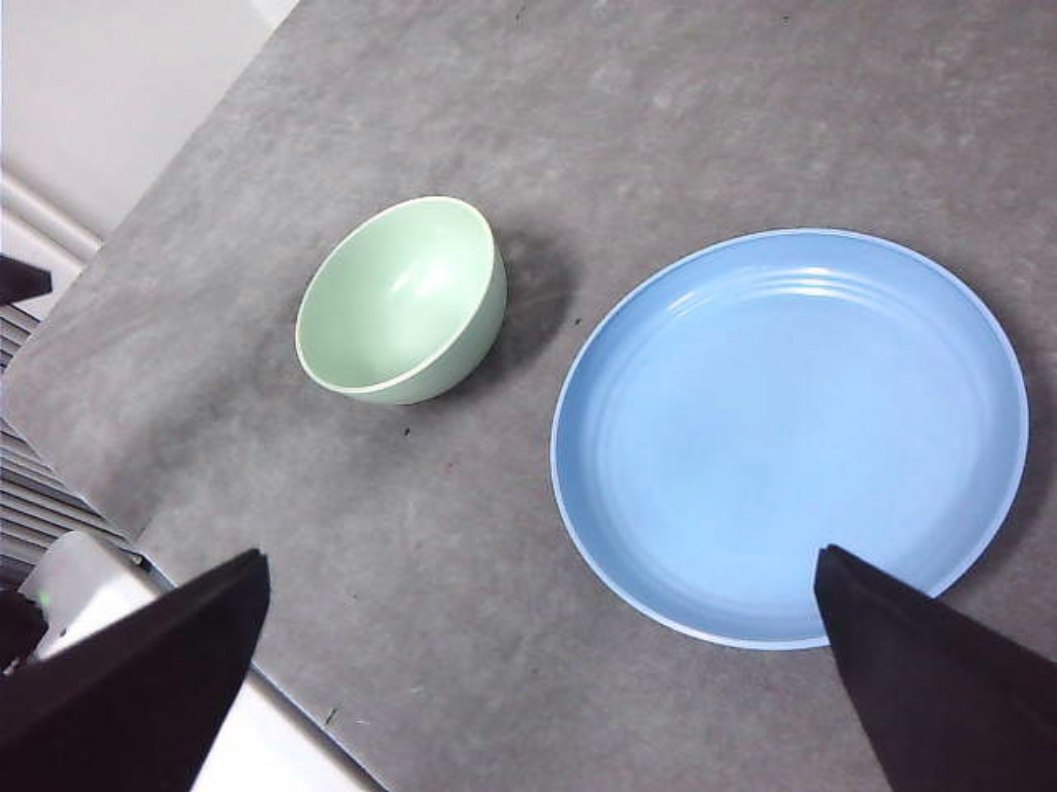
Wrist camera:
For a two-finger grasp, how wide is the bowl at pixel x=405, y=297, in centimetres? 13.0cm
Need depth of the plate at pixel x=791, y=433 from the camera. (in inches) 13.4in
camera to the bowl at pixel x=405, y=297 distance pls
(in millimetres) 491mm
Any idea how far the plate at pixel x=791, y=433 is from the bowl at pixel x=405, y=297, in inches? 10.5in
